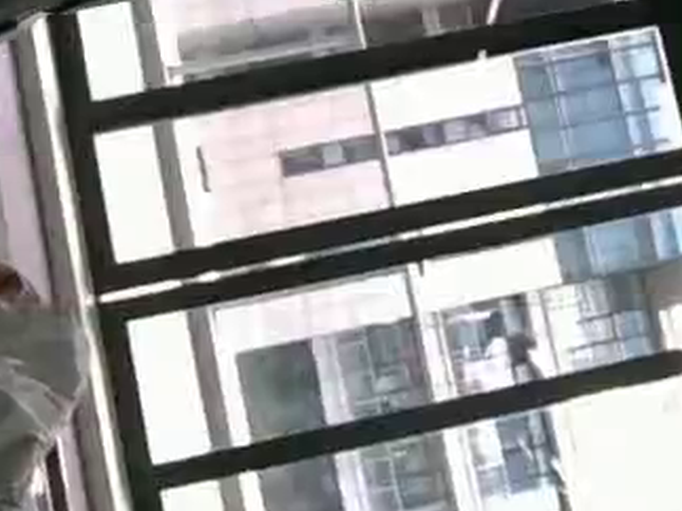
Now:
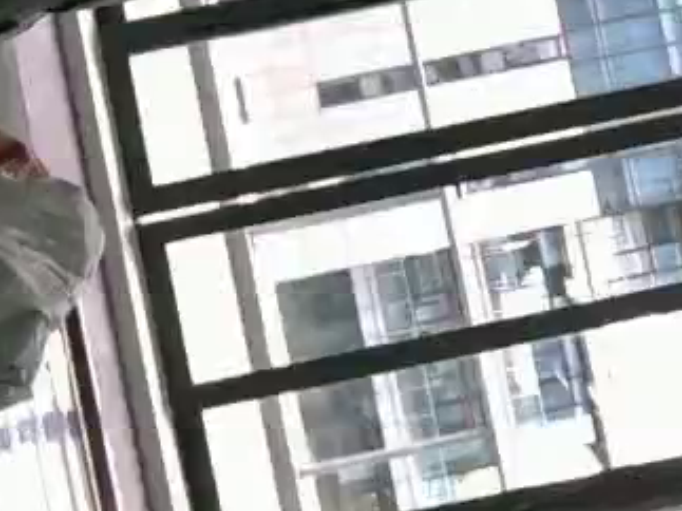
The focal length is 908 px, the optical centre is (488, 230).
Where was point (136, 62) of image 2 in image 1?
[100, 140]
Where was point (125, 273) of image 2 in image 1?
[88, 354]
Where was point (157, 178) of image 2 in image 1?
[119, 255]
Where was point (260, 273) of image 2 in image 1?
[221, 346]
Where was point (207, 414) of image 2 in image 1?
[167, 495]
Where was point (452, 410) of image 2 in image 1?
[415, 483]
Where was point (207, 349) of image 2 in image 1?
[167, 430]
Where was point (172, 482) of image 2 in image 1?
out of view
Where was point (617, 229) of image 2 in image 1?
[579, 296]
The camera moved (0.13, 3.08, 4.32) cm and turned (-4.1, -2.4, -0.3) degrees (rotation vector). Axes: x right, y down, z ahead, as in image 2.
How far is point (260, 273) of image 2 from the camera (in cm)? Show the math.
Same point in image 1: (221, 346)
Lens distortion: small
With the camera's turn undone = (221, 346) rotated by (4.1, 2.4, 0.3) degrees = (263, 278)
Disparity in y = 278 - 273 = 5 px, too small to triangulate
Depth ≈ 274.0 cm
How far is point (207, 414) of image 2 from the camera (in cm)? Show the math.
Same point in image 1: (167, 495)
Lens distortion: small
With the camera's turn undone = (167, 495) rotated by (4.1, 2.4, 0.3) degrees = (213, 421)
Disparity in y = 421 - 414 = 7 px, too small to triangulate
Depth ≈ 271.9 cm
